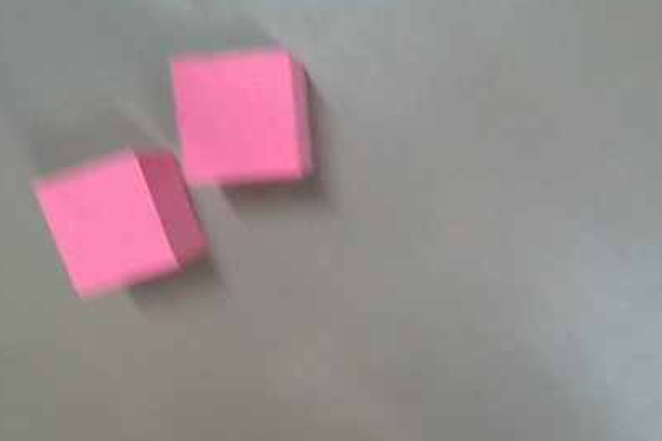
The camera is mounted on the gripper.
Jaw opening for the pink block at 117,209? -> About 8 cm.
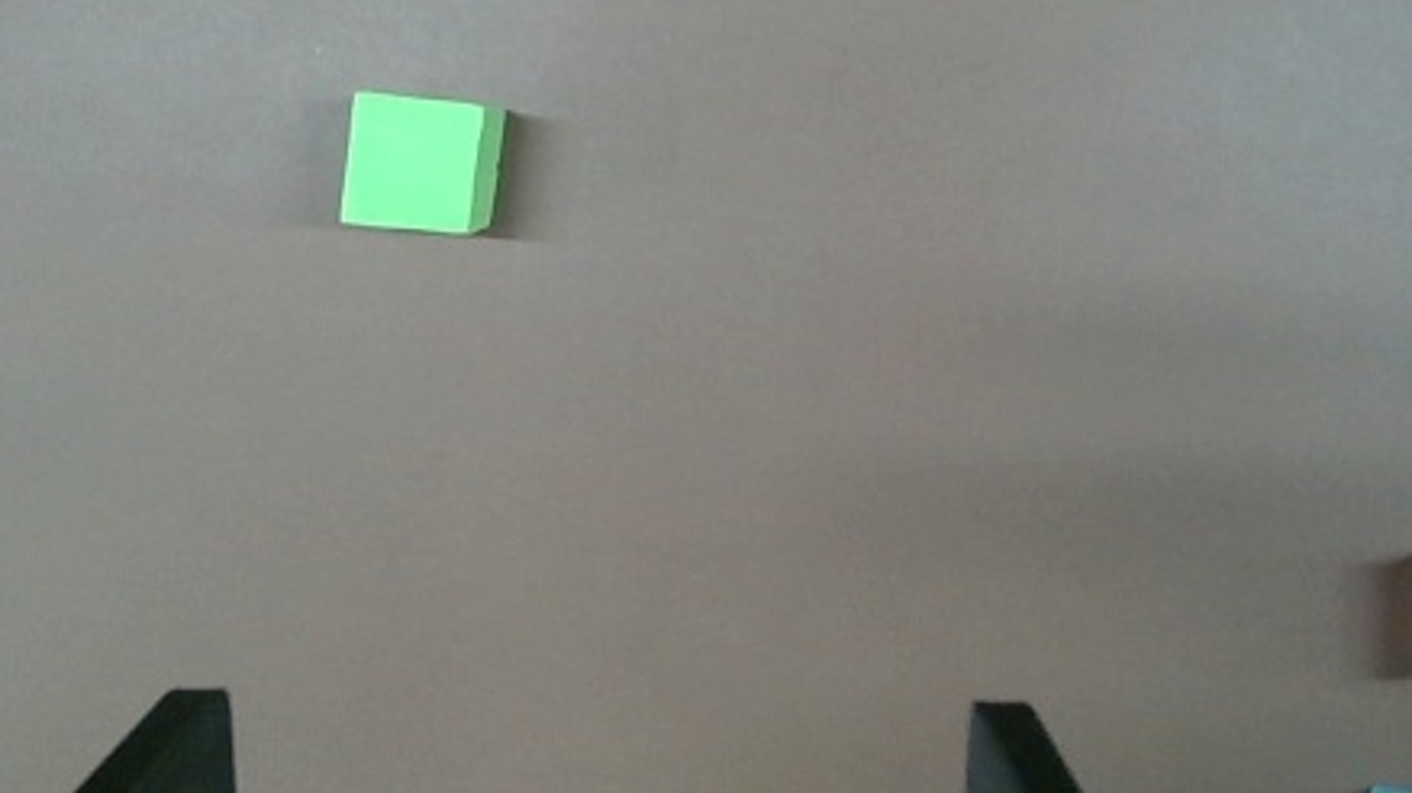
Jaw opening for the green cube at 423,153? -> About 7 cm.
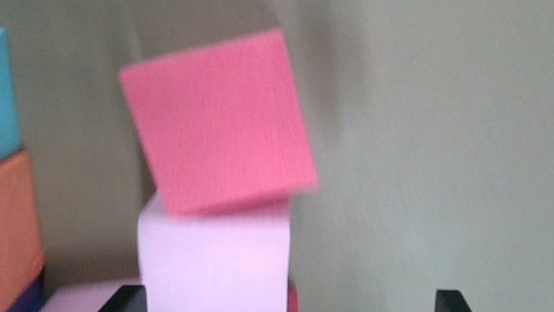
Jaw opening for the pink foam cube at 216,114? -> About 6 cm.
